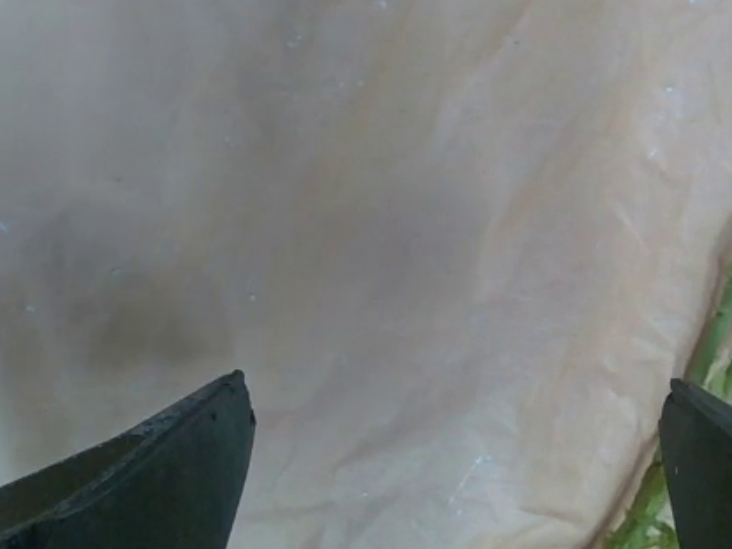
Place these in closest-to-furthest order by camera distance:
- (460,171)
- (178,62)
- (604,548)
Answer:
(178,62)
(460,171)
(604,548)

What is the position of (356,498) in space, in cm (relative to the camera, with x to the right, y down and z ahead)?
(-0.2, 6.1, 20.8)

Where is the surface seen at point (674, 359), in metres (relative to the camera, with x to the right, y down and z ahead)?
(0.097, 0.027, 0.228)

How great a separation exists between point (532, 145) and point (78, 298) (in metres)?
0.12

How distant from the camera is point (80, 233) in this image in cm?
17.6

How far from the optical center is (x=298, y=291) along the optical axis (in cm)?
19.2

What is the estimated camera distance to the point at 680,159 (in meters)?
0.21

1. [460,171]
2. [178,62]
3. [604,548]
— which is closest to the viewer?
[178,62]

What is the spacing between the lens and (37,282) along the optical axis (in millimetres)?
176

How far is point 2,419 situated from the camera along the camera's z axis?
0.18 m

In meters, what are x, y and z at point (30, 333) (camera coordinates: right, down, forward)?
(-0.073, 0.013, 0.177)

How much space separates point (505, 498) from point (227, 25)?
0.476 feet

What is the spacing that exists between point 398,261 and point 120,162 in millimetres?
69

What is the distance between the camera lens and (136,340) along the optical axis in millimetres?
184

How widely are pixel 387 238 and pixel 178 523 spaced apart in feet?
0.33

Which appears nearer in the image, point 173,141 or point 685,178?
point 173,141

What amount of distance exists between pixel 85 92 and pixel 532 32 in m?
0.11

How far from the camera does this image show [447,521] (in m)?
0.22

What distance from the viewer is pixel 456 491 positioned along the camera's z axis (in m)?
0.22

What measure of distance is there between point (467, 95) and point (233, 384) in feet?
0.32

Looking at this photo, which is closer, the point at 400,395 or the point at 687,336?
the point at 400,395

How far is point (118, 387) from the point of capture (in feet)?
0.61

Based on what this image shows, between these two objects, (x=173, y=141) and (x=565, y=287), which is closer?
(x=173, y=141)
